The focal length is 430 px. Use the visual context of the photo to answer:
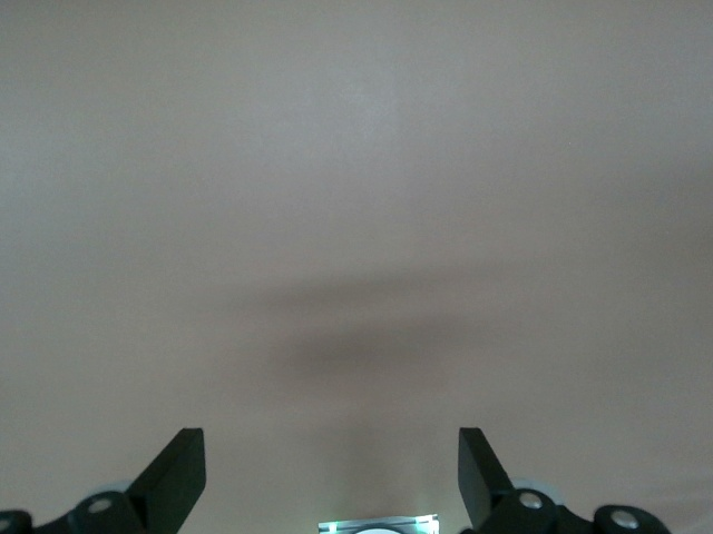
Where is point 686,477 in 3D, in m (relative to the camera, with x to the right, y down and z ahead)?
(0.490, 0.309, 0.643)

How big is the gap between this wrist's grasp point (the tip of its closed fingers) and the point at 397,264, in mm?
441

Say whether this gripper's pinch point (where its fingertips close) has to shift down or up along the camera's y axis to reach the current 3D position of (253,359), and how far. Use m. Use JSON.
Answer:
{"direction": "down", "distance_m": 0.065}

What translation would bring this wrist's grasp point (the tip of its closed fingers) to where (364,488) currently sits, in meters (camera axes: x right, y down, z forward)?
(0.018, 0.270, 0.492)

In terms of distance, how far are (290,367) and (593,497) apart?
0.50 meters

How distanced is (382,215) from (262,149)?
180 mm

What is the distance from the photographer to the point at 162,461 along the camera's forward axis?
12.6 cm

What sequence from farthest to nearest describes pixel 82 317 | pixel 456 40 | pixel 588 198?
1. pixel 82 317
2. pixel 588 198
3. pixel 456 40

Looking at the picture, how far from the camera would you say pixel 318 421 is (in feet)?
2.10

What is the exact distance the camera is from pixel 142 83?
0.55m

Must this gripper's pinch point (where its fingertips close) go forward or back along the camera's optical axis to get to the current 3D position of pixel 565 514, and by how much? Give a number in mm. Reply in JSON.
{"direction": "back", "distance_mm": 60}

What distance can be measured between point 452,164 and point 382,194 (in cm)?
10.0

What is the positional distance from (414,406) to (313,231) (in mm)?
295

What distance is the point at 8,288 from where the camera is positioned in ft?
1.97

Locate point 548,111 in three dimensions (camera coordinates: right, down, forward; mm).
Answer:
(242, -206, 551)

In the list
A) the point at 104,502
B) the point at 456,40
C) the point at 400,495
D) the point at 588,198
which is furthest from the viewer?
the point at 400,495

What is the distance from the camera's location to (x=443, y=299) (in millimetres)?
604

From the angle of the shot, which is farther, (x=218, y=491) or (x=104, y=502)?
(x=218, y=491)

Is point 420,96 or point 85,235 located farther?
point 85,235

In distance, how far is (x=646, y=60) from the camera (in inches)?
21.17

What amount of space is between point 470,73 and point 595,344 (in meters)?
0.41

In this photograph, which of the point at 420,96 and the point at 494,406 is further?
the point at 494,406

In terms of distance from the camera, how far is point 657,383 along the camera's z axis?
0.62 metres

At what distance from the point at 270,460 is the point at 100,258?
1.252ft

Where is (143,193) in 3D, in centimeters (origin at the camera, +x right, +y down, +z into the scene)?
(-29.0, -10.6, 57.5)

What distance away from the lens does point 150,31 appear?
1.751ft

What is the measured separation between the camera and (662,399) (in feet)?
2.06
